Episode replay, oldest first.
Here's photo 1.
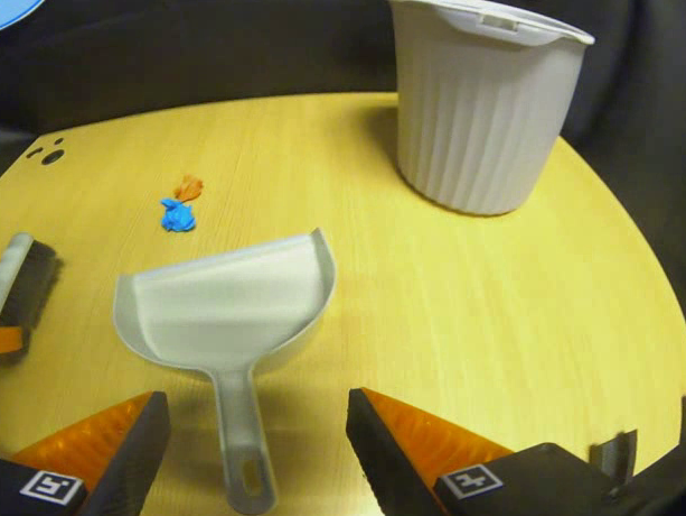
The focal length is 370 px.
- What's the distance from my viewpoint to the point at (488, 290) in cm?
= 33.2
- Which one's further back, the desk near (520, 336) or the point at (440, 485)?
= desk near (520, 336)
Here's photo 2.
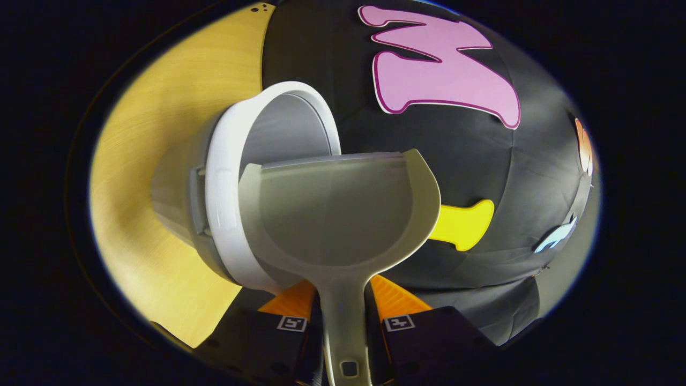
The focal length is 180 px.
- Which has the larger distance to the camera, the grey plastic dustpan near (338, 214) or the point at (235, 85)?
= point at (235, 85)
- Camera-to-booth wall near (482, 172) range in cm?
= 26.0
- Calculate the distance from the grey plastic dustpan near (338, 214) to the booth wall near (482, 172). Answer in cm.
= 31.0
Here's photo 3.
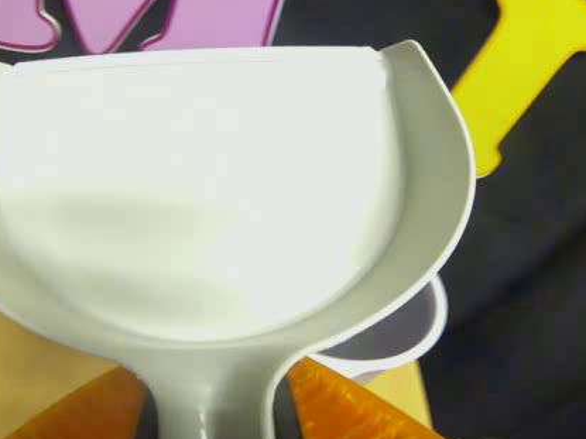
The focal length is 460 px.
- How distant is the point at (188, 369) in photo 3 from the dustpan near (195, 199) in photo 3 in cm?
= 7.9
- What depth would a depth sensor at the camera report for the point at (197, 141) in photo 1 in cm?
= 50.0
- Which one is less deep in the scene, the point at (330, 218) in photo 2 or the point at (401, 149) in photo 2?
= point at (330, 218) in photo 2
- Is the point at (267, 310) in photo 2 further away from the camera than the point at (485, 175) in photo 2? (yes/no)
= no
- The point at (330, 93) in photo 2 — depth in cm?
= 30.2
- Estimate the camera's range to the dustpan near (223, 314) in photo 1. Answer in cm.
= 30.0
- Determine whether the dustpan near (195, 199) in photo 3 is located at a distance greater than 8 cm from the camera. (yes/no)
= yes
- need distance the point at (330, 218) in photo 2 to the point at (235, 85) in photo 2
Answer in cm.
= 39.6
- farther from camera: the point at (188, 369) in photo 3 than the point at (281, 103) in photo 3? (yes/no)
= no
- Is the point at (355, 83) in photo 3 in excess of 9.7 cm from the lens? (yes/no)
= yes
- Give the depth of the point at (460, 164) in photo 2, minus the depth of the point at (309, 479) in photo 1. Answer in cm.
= 6.4
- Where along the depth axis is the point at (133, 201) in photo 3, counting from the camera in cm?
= 17.2
